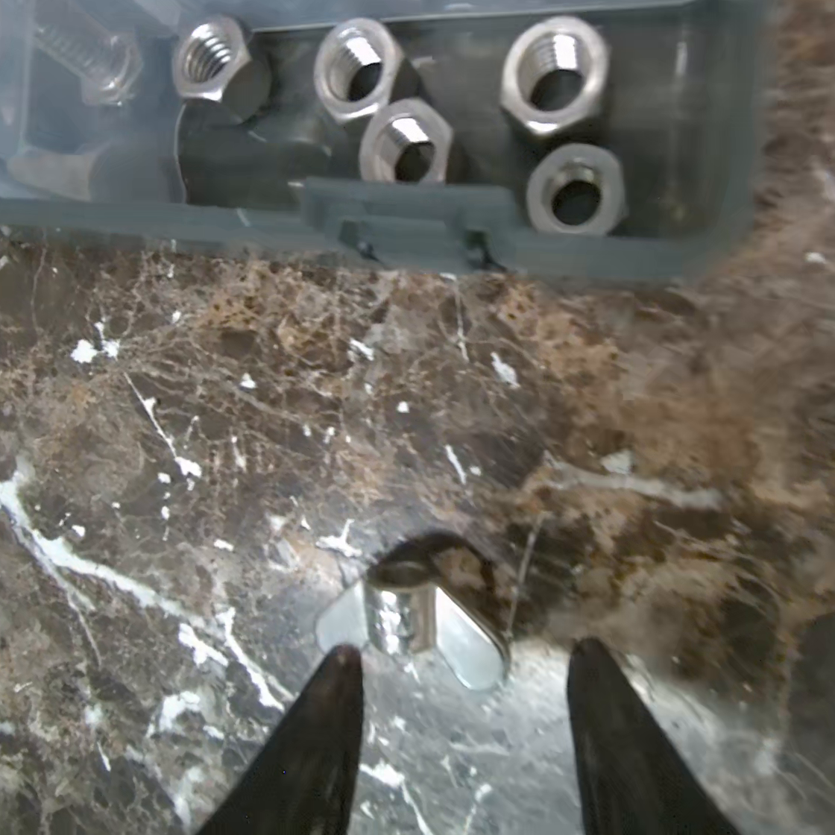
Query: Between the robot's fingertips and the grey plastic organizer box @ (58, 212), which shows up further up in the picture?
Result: the grey plastic organizer box @ (58, 212)
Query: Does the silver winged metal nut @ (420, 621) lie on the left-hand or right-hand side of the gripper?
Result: left
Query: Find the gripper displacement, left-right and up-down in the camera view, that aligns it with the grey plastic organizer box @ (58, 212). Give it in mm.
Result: 87 mm to the left, then 70 mm up
